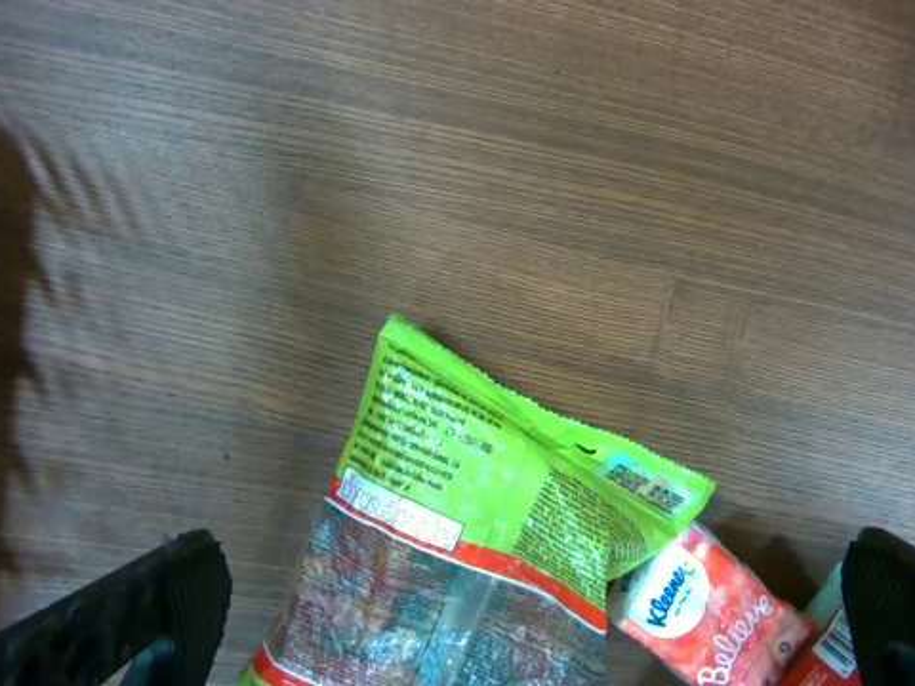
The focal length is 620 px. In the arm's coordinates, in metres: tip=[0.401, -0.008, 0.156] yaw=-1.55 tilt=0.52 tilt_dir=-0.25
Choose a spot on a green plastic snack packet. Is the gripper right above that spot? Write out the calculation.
Green plastic snack packet: at (502, 505)
Where the gripper would land: (481, 453)
Gap right in the image ~ 0.008 m
Gap up in the image ~ -0.018 m
Image right, in the arm's axes = (cos(yaw), sin(yaw)) = (cos(-1.55), sin(-1.55)) = (0.021, -1.000)
Image up, in the arm's axes = (-sin(yaw), cos(yaw)) = (1.000, 0.021)
Move = gap right * image right + gap up * image up = 0.008 * (0.021, -1.000) + (-0.018) * (1.000, 0.021) = (-0.018, -0.008) m
New position = tip + move = (0.401, -0.008) + (-0.018, -0.008) = (0.383, -0.016) m
Length of the move = sqrt((-0.018)**2 + (-0.008)**2) = 0.01970 m
Lined up (within 0.02 m)? 0.01970 < 0.02, so yes
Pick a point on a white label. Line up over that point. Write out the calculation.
White label: at (395, 511)
Where the gripper would land: (481, 453)
Gap right in the image ~ -0.030 m
Gap up in the image ~ -0.021 m
Image right, in the arm's axes = (cos(yaw), sin(yaw)) = (cos(-1.55), sin(-1.55)) = (0.021, -1.000)
Image up, in the arm's axes = (-sin(yaw), cos(yaw)) = (1.000, 0.021)
Move = gap right * image right + gap up * image up = -0.030 * (0.021, -1.000) + (-0.021) * (1.000, 0.021) = (-0.022, 0.030) m
New position = tip + move = (0.401, -0.008) + (-0.022, 0.030) = (0.379, 0.022) m
Length of the move = sqrt((-0.022)**2 + 0.030**2) = 0.037 m
Lined up before the move (within 0.02 m)? 0.037 >= 0.02, so no
